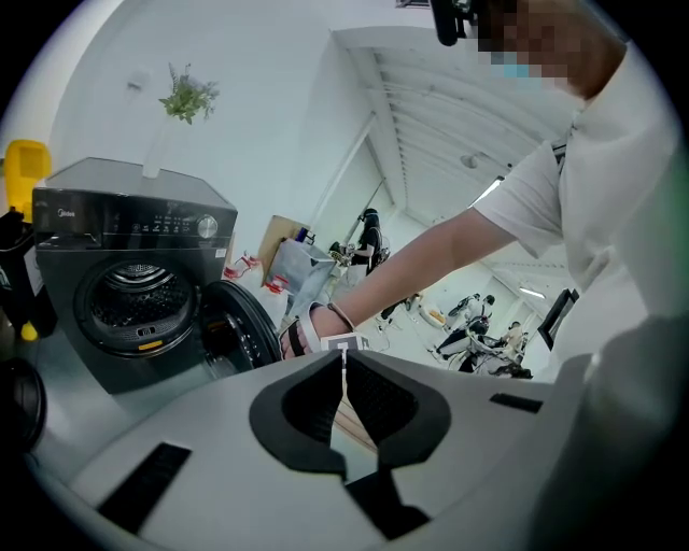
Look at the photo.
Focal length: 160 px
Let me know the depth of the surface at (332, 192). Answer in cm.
193.1 cm.
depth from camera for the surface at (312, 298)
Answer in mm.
1967 mm.
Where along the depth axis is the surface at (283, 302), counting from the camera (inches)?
41.2 in.
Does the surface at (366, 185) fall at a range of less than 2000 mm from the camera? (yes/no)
No.
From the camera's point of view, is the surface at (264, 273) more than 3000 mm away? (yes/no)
No.
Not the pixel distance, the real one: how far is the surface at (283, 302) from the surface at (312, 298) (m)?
0.928 m.
